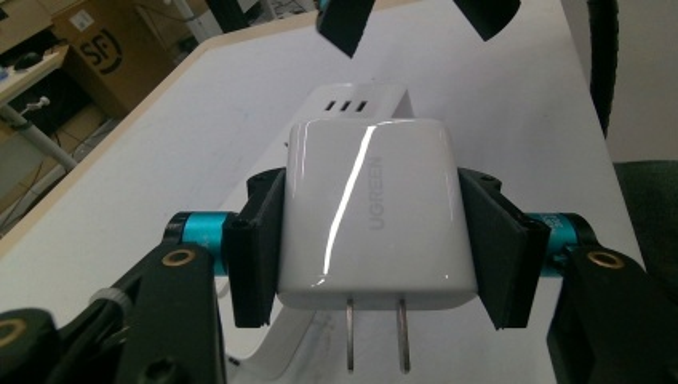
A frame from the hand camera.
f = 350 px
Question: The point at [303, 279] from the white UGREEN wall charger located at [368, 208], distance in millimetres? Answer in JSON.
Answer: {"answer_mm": 22}

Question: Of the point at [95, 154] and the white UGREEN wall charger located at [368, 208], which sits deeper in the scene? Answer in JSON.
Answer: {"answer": "point at [95, 154]"}

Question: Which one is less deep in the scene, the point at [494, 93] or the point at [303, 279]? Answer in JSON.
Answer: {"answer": "point at [303, 279]"}

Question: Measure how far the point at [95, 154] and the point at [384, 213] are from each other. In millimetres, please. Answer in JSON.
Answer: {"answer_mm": 515}

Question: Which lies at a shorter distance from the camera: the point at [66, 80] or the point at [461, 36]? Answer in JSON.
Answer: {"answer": "point at [461, 36]"}

